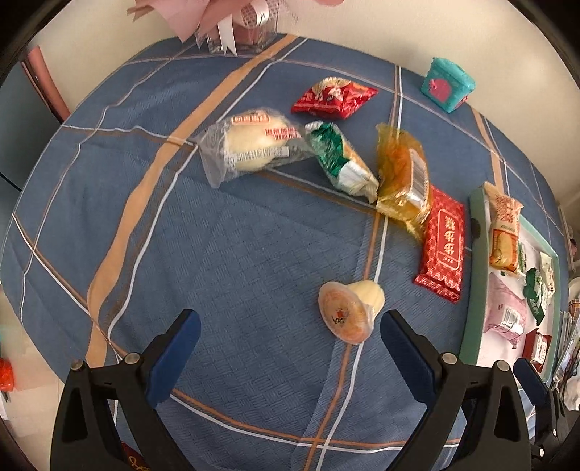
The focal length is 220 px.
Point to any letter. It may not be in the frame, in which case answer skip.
skip
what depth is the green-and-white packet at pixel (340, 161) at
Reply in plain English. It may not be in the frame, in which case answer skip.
Estimated at 5.7 inches.
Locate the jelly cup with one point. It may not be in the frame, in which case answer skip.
(349, 309)
